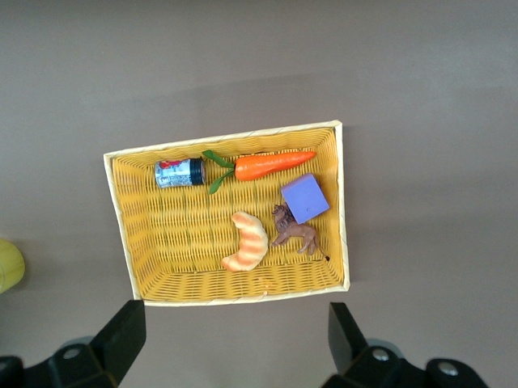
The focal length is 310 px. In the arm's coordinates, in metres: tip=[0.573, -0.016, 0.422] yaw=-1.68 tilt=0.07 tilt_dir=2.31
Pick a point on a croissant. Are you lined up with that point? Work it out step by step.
Croissant: pixel (252, 250)
Going straight down, the gripper lands at: (263, 188)
Gap right in the image ≈ -0.020 m
Gap up in the image ≈ -0.108 m
Image right, in the arm's axes = (cos(yaw), sin(yaw)) = (cos(-1.68), sin(-1.68)) = (-0.109, -0.994)
Image up, in the arm's axes = (-sin(yaw), cos(yaw)) = (0.994, -0.109)
Move = gap right · image right + gap up · image up = -0.020 · (-0.109, -0.994) + (-0.108) · (0.994, -0.109) = (-0.105, 0.032) m
Goal = tip + move = (0.573, -0.016) + (-0.105, 0.032) = (0.468, 0.016) m
Distance to move = √((-0.105)² + 0.032²) = 0.110 m
Lined up (within 0.02 m)? 0.110 ≥ 0.02, so no
